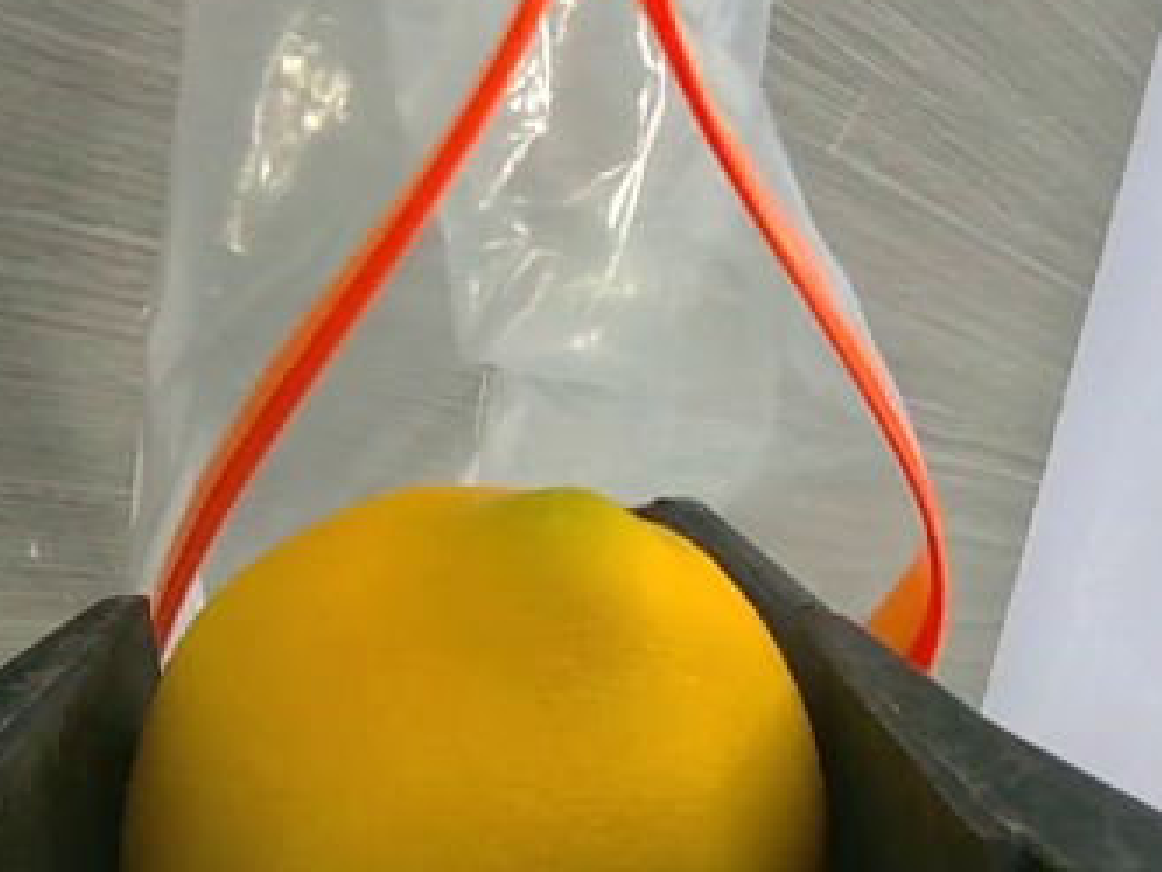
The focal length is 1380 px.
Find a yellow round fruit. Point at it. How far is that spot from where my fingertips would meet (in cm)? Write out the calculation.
Where the fingertips would meet: pixel (459, 643), depth ~ 14.9 cm
Yellow round fruit: pixel (474, 831), depth ~ 10.4 cm
Forward = object depth - fingertip depth = 10.4 - 14.9 = -4.5 cm
Right of the fingertips ~ 0.2 cm
Down from the fingertips ~ 0.9 cm
Distance = sqrt(forward**2 + right**2 + down**2) = sqrt((-4.5)**2 + 0.2**2 + 0.9**2) = 4.6 cm
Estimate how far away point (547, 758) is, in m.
0.11
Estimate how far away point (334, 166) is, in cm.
30.9
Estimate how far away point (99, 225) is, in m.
0.28
